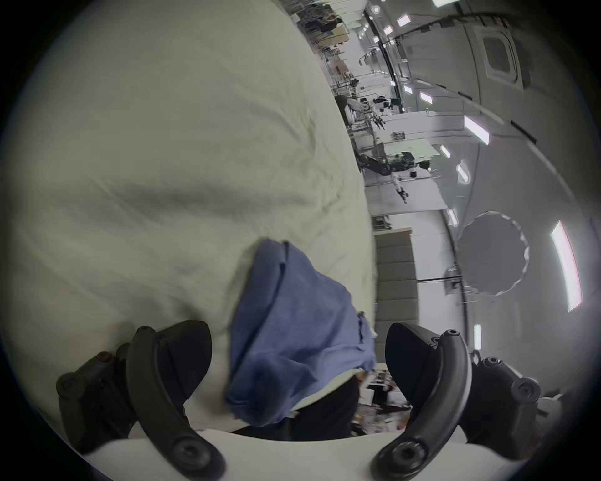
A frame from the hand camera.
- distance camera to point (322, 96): 40.0 centimeters
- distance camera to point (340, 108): 300.2 centimeters
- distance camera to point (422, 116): 397.1 centimeters
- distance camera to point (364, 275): 65.1 centimeters
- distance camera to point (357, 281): 48.0 centimeters
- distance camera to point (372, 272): 104.2 centimeters
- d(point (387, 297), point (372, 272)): 35.7 centimeters
